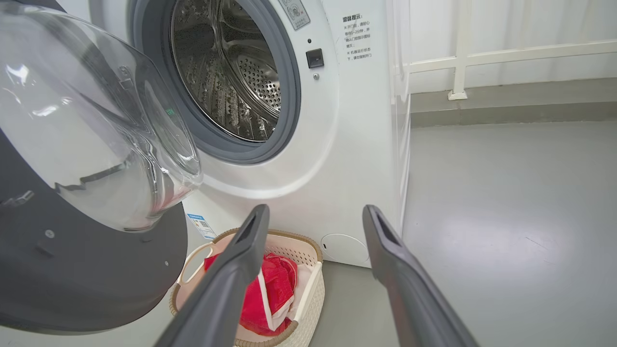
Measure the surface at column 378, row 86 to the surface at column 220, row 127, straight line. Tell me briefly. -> 39.7 cm or so.
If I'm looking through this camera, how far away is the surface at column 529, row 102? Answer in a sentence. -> That's 88.4 cm.
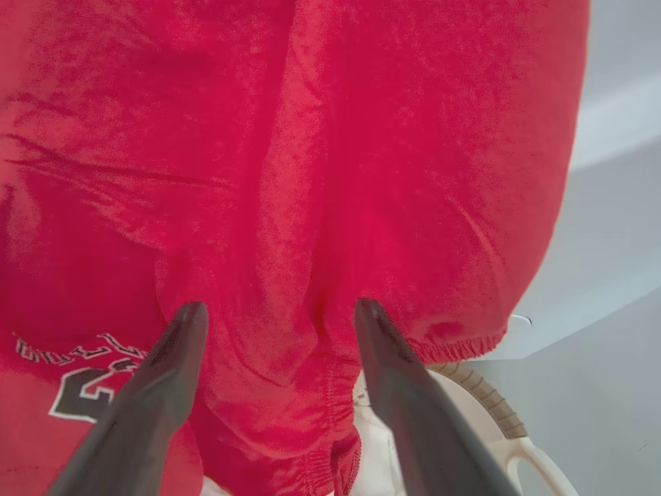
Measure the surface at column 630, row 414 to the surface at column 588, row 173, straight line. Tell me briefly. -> 39.2 cm or so.
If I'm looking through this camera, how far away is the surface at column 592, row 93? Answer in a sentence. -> That's 14.0 cm.
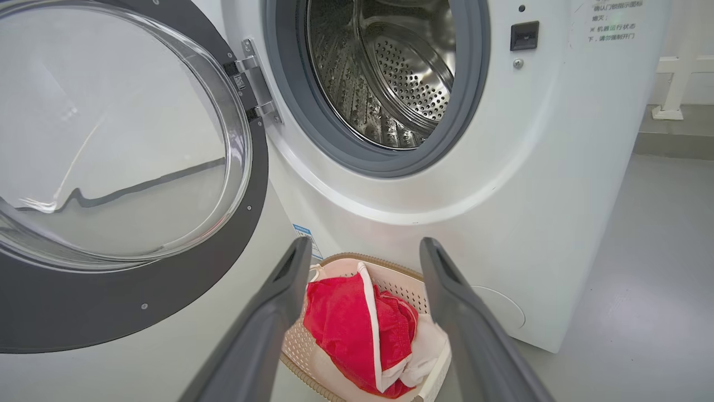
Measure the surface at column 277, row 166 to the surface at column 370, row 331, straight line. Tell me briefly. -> 37.3 cm or so.
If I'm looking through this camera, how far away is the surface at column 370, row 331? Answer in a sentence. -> That's 41.8 cm.
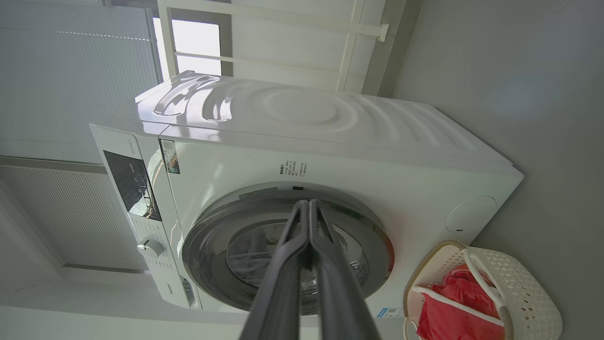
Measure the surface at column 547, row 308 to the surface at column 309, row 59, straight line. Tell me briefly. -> 121.9 cm or so.
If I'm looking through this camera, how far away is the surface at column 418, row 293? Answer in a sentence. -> That's 58.1 cm.
